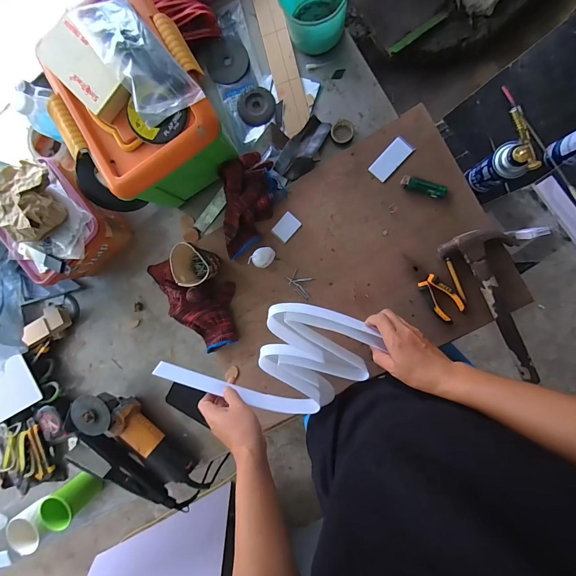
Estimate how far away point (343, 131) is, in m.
0.600
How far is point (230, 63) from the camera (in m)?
0.635
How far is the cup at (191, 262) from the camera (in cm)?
62.1
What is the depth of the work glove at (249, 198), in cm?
61.7
